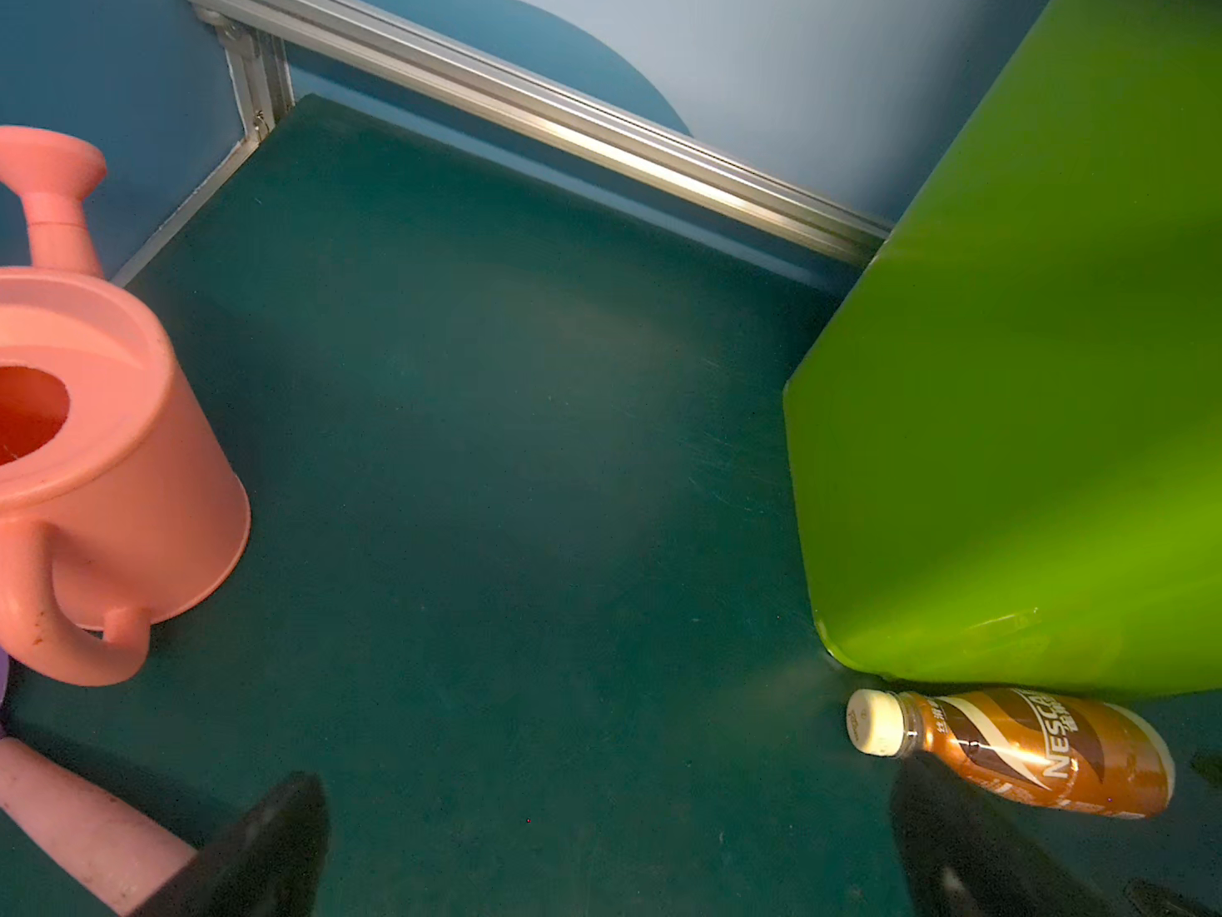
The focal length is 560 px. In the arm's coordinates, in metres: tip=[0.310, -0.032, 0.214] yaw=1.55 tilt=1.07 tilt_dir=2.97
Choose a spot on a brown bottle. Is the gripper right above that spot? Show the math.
Brown bottle: at (1057, 752)
Spot straight below the gripper: (472, 844)
Offset right in the picture ~ 0.300 m
Offset up in the picture ~ 0.037 m
Picture right, in the arm's axes = (cos(yaw), sin(yaw)) = (cos(1.55), sin(1.55)) = (0.021, 1.000)
Picture up, in the arm's axes = (-sin(yaw), cos(yaw)) = (-1.000, 0.021)
Move = offset right * picture right + offset up * picture up = 0.300 * (0.021, 1.000) + 0.037 * (-1.000, 0.021) = (-0.031, 0.301) m
Goal = tip + move = (0.310, -0.032) + (-0.031, 0.301) = (0.279, 0.269) m
Length of the move = sqrt((-0.031)**2 + 0.301**2) = 0.303 m
Lined up (within 0.02 m)? 0.303 >= 0.02, so no
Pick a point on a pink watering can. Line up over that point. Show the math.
Pink watering can: at (8, 415)
Spot straight below the gripper: (472, 844)
Offset right in the picture ~ -0.190 m
Offset up in the picture ~ 0.120 m
Picture right, in the arm's axes = (cos(yaw), sin(yaw)) = (cos(1.55), sin(1.55)) = (0.021, 1.000)
Picture up, in the arm's axes = (-sin(yaw), cos(yaw)) = (-1.000, 0.021)
Move = offset right * picture right + offset up * picture up = -0.190 * (0.021, 1.000) + 0.120 * (-1.000, 0.021) = (-0.124, -0.187) m
Goal = tip + move = (0.310, -0.032) + (-0.124, -0.187) = (0.186, -0.219) m
Length of the move = sqrt((-0.124)**2 + (-0.187)**2) = 0.224 m
Lined up already (within 0.02 m)? 0.224 >= 0.02, so no
